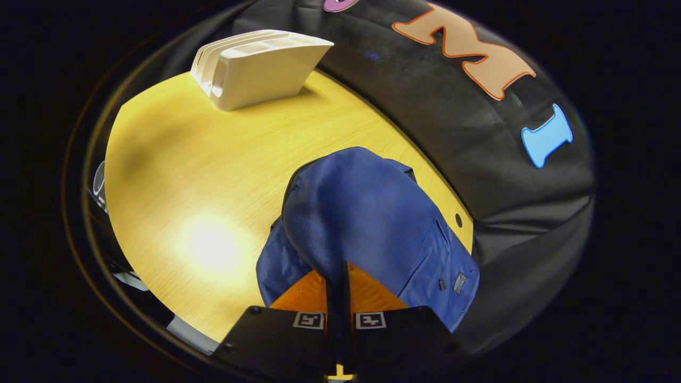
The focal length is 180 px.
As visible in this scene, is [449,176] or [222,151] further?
[449,176]

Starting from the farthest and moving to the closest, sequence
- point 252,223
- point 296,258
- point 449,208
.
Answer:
point 449,208 > point 252,223 > point 296,258

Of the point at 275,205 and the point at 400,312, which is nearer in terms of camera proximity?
the point at 400,312

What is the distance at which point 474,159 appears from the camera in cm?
38.2

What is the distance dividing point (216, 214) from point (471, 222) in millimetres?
736

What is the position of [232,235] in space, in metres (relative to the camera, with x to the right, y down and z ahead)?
(-0.120, 0.050, 0.160)

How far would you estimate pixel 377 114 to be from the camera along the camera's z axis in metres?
0.46

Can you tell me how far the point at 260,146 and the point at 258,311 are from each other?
24.1 cm

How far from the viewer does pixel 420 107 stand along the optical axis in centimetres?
38.5

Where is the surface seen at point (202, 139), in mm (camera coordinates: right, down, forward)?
(-205, -97, 181)

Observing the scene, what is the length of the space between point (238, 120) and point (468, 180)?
25.35 inches

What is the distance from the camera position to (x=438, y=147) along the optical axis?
44.1 cm

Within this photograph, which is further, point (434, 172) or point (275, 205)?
point (434, 172)

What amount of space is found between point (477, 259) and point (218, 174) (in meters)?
0.88

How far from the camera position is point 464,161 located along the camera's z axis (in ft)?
1.35

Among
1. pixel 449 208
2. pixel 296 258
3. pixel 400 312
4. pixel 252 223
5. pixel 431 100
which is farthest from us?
pixel 449 208

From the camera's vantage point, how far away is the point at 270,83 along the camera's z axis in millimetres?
235

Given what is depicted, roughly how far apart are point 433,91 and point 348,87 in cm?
28.5

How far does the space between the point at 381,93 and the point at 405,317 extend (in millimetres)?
563

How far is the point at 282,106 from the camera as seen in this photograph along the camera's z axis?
0.30 m

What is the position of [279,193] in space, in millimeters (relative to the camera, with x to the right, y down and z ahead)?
(-77, -4, 209)

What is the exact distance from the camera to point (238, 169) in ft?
0.64

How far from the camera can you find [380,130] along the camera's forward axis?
42.3 cm
